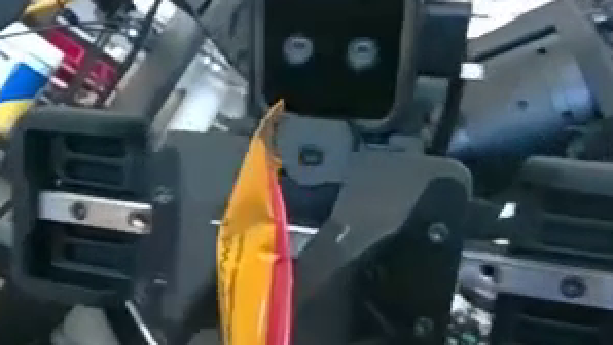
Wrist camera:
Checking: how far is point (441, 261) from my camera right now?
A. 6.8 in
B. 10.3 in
A
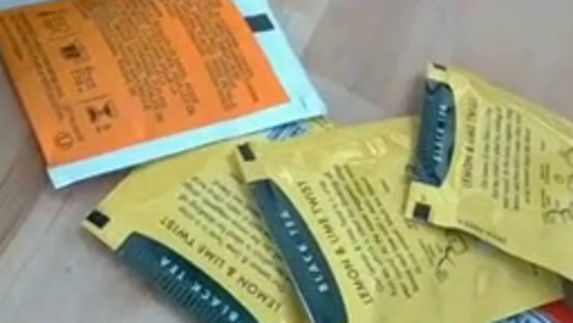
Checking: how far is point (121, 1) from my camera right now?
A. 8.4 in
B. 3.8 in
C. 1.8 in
A
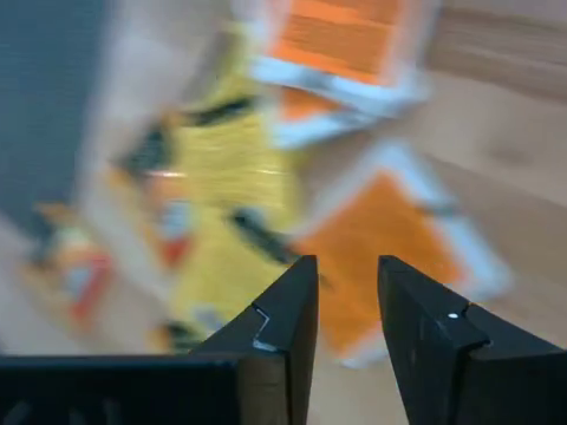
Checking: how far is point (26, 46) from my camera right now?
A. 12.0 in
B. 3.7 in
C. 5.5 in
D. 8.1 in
A
